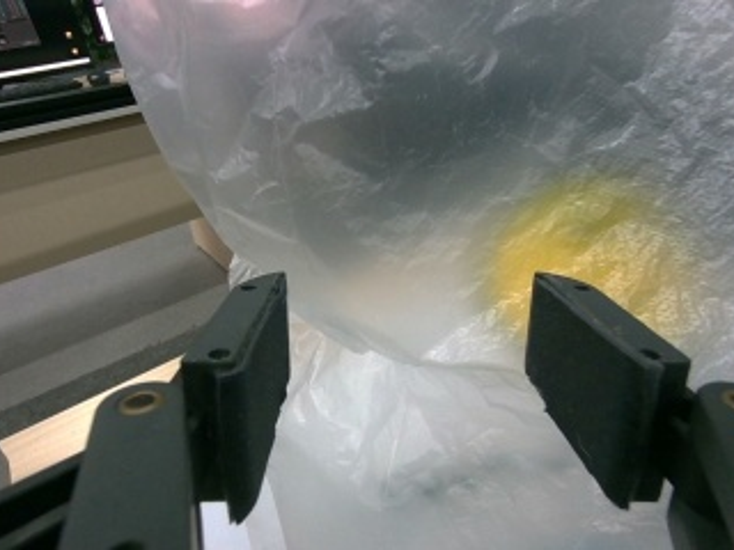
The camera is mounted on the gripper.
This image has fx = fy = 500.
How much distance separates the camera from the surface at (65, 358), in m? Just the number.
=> 1.568
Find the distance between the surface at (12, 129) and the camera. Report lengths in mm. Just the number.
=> 918
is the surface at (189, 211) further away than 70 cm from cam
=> yes
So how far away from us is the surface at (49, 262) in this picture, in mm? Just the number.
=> 1377
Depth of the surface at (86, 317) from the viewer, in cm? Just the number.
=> 177.2
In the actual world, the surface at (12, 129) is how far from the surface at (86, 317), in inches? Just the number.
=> 39.9
